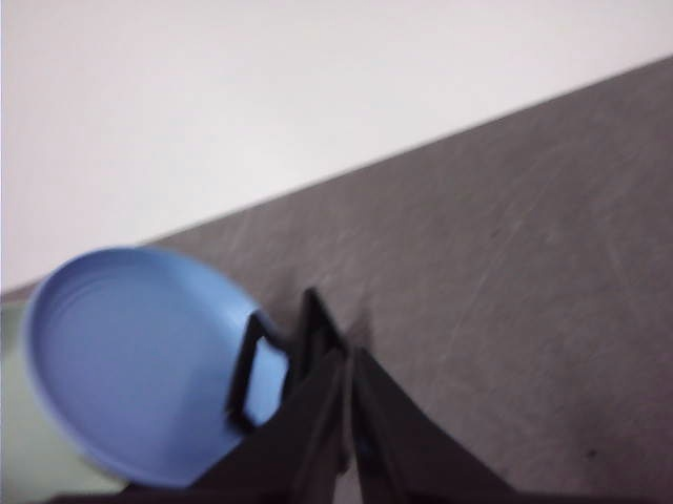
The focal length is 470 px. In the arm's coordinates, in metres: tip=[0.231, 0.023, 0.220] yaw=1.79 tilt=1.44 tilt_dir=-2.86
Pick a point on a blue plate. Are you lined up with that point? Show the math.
Blue plate: pixel (138, 362)
Where the gripper would land if lowered vertically: below the picture
Offset right in the picture: about -0.202 m
Offset up in the picture: about 0.168 m
Picture right, in the arm's axes = (cos(yaw), sin(yaw)) = (cos(1.79), sin(1.79)) = (-0.217, 0.976)
Picture up, in the arm's axes = (-sin(yaw), cos(yaw)) = (-0.976, -0.217)
Move = offset right * picture right + offset up * picture up = -0.202 * (-0.217, 0.976) + 0.168 * (-0.976, -0.217) = (-0.120, -0.234) m
New position = tip + move = (0.231, 0.023) + (-0.120, -0.234) = (0.111, -0.211) m
Distance to move = sqrt((-0.120)^2 + (-0.234)^2) = 0.263 m
Lined up (within 0.02 m)? 0.263 >= 0.02, so no
